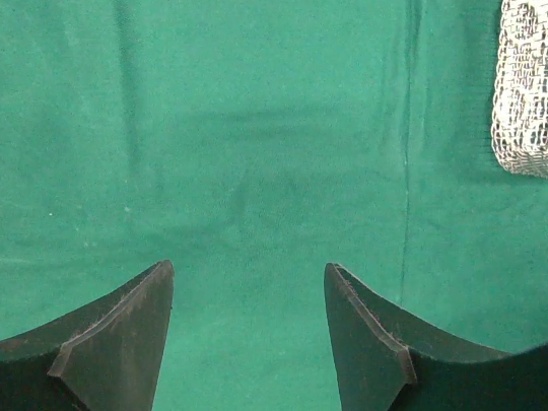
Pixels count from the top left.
Q1. Determine whether the spot at (135, 326) is positioned at a distance of less than 50 millimeters from the camera. Answer yes or no.
A1. no

Q2. Depth of the spot at (213, 117) from the viewer? Give it in mm.
A2. 237 millimeters

Q3. How much farther than the spot at (226, 108) is the spot at (437, 277) from the camera? Give it in mm.
A3. 54 millimeters

Q4. Is the spot at (509, 211) nearer than 100 millimeters to the camera or not? Answer yes or no.
A4. no

Q5. Give the 3D distance separating the spot at (182, 237) and the spot at (305, 134). Give it in mm.
A5. 101 millimeters

Q6. Find the real distance, not the image one, between the spot at (509, 211) and the spot at (226, 108). Give it in mm.
A6. 222 millimeters

Q7. What is the distance between the camera and the spot at (182, 237)? Give it in mm.
A7. 244 millimeters

Q8. What's the depth of the spot at (305, 134) in this frame? Give it in mm.
A8. 253 millimeters

